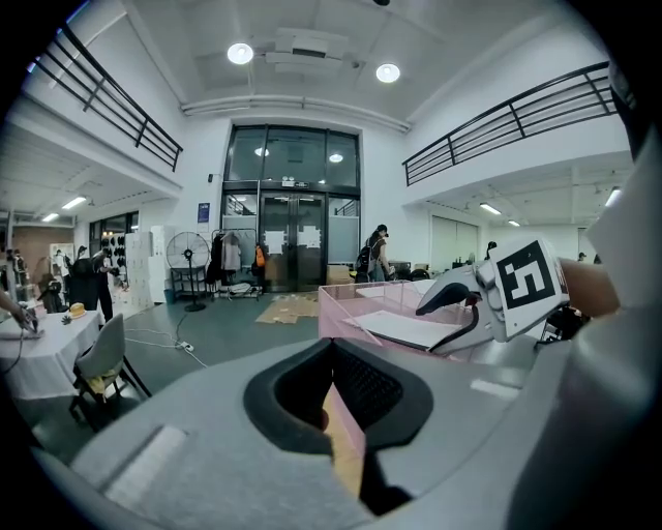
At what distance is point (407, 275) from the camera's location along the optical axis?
3217 mm

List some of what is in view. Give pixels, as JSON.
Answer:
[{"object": "organizer", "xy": [341, 304]}, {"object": "notebook", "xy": [402, 329]}]

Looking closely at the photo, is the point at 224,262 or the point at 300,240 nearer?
the point at 224,262

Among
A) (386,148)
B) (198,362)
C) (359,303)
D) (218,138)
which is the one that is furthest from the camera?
(386,148)

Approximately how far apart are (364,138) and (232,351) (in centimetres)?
508.6

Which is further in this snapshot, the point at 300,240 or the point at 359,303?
the point at 300,240

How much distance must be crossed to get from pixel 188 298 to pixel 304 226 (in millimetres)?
3083

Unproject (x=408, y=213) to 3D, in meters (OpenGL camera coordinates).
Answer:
(2.135, 1.282, -3.832)

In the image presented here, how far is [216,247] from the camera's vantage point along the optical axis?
9.099ft

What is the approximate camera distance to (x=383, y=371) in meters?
0.061

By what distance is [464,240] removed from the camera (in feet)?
14.156

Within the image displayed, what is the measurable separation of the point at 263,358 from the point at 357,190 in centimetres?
421.3

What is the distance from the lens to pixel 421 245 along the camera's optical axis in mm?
4013

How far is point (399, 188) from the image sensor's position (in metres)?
3.725

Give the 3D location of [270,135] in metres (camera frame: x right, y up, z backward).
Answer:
(-1.483, 3.215, -3.175)

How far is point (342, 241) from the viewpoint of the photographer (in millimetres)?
3863

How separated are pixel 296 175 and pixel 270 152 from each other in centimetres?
90.6

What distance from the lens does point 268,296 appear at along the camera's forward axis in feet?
10.717
